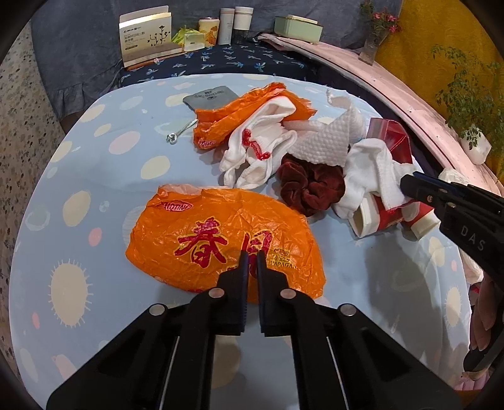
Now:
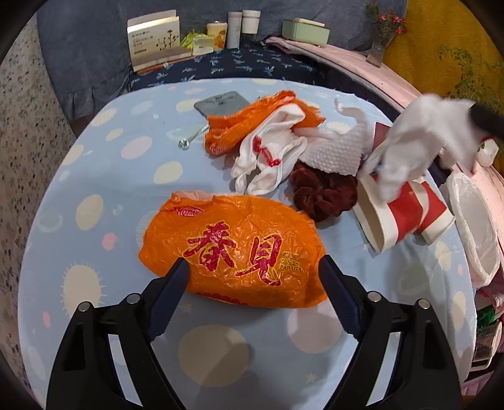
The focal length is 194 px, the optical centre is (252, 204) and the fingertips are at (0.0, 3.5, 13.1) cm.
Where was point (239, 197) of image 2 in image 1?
[229, 190]
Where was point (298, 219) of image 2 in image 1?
[290, 214]
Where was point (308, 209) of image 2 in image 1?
[296, 205]
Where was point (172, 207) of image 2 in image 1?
[159, 202]
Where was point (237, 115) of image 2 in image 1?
[226, 108]
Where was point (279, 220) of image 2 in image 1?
[270, 215]
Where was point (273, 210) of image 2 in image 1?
[263, 204]
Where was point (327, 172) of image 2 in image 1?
[313, 164]
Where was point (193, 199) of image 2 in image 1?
[180, 193]
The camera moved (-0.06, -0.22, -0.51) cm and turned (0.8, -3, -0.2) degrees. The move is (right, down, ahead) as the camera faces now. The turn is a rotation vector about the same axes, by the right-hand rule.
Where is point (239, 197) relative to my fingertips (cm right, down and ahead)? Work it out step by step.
In image 1: (229, 190)
Lens distortion: small
With the camera's turn undone = (229, 190) rotated by (-0.8, 3, 0.2) degrees = (239, 193)
Parallax in y = 193 - 197 = -4 px, too small to triangulate
Estimated depth ≈ 15.3 cm
Right of the camera = (x - centre x) * depth / focal length = (239 - 252) * 15.3 / 194 = -1.0 cm
Down from the camera = (y - centre y) * depth / focal length = (197 - 204) * 15.3 / 194 = -0.6 cm
Offset = (right, down, depth) - fingertips = (-1.0, -0.6, 15.3) - (0.0, 3.5, 13.1) = (-1.0, -4.1, 2.2) cm
Would the fingertips close on that exact spot? no
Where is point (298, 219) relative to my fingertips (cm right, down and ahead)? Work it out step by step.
In image 1: (290, 214)
Lens distortion: small
With the camera's turn undone = (290, 214) rotated by (-0.8, 3, 0.2) degrees = (301, 217)
Parallax in x = 301 - 298 = 3 px, too small to triangulate
Estimated depth ≈ 14.4 cm
Right of the camera = (x - centre x) * depth / focal length = (298 - 252) * 14.4 / 194 = 3.4 cm
Down from the camera = (y - centre y) * depth / focal length = (219 - 204) * 14.4 / 194 = 1.1 cm
Offset = (right, down, depth) - fingertips = (3.4, 1.1, 14.4) - (0.0, 3.5, 13.1) = (3.4, -2.4, 1.3) cm
Would the fingertips close on that exact spot? no
